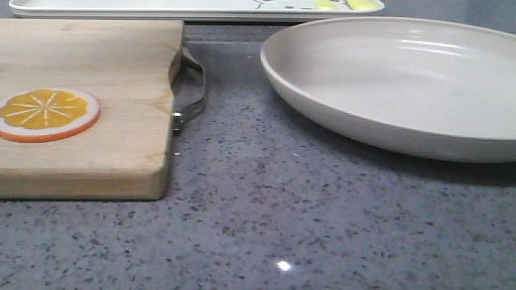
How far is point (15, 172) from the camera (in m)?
0.219
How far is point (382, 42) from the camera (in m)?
0.394
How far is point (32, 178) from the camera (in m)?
0.220
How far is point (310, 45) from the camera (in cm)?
38.1
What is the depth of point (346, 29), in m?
0.395
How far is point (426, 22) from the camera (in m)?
0.388
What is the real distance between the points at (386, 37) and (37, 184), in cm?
29.6
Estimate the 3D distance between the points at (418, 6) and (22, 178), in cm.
76.8
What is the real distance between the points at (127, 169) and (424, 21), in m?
0.285
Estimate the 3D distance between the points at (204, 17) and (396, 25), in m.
0.174
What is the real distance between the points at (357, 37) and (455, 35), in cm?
7.0
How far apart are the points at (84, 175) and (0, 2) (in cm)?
63.6
